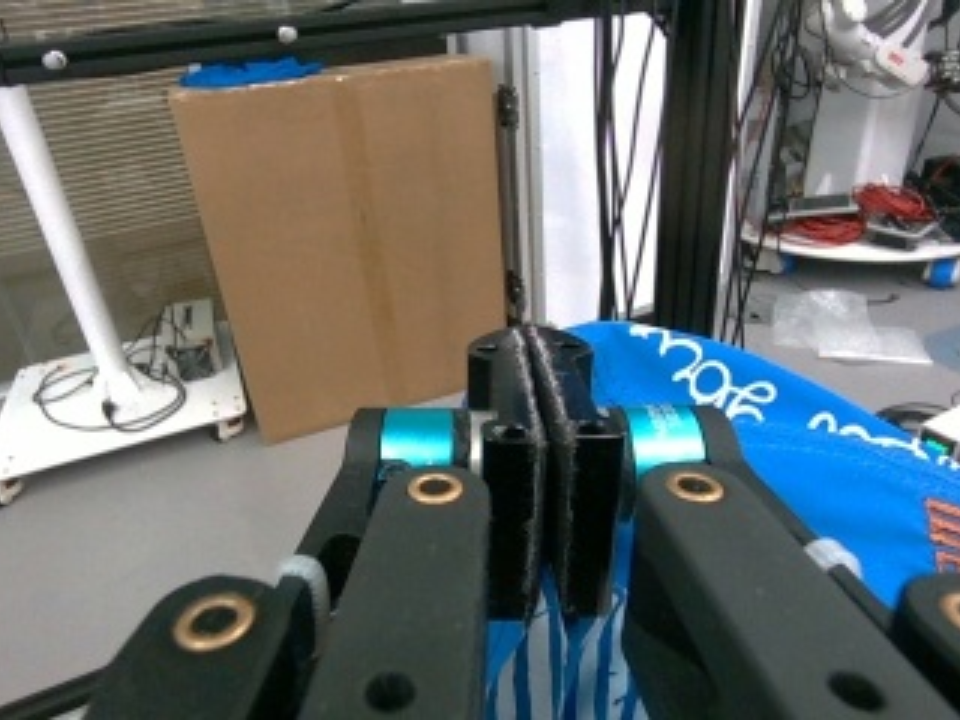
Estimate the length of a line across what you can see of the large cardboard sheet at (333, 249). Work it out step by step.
Actual size ≈ 72.2 cm
Opposite edges: (215, 267), (500, 226)
Size in the image = √((500 − 215)² + (267 − 226)²) = 288 px
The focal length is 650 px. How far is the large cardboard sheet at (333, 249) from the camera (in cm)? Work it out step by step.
Distance = focal length × actual size ÷ size in the image = 650 × 72.2 ÷ 288 = 163.0 cm
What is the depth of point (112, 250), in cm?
205.4
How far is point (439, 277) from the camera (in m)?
1.731
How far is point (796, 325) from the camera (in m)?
2.107
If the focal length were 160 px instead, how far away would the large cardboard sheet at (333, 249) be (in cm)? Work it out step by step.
Distance = focal length × actual size ÷ size in the image = 160 × 72.2 ÷ 288 = 40.1 cm
